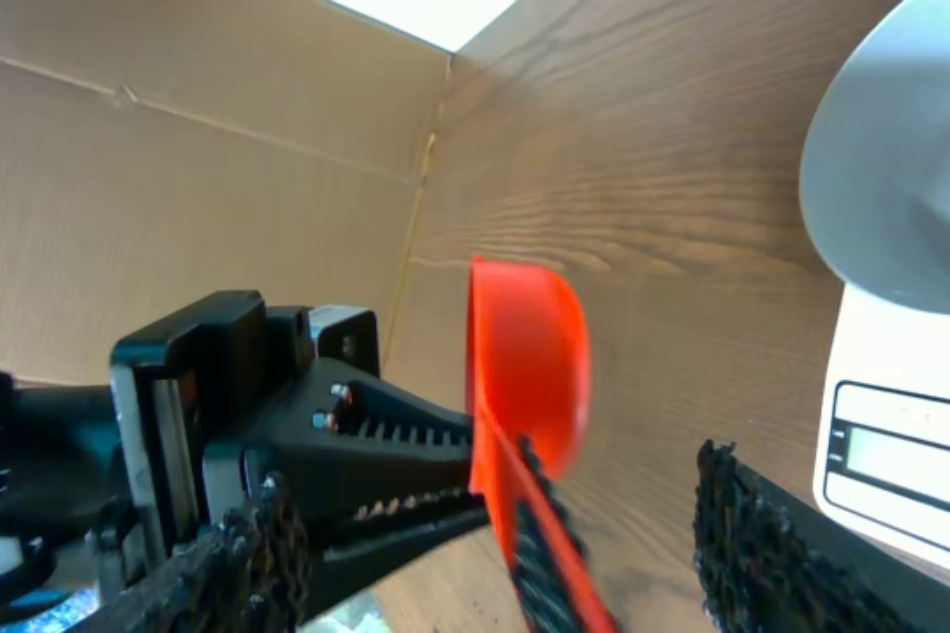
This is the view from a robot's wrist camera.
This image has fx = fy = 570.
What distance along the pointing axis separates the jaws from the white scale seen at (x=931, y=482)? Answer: 9.8 cm in the pointing direction.
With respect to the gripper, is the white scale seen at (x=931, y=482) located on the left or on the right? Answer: I'd say right.
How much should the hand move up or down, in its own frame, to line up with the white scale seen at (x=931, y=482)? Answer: Shift 7.6 cm down.
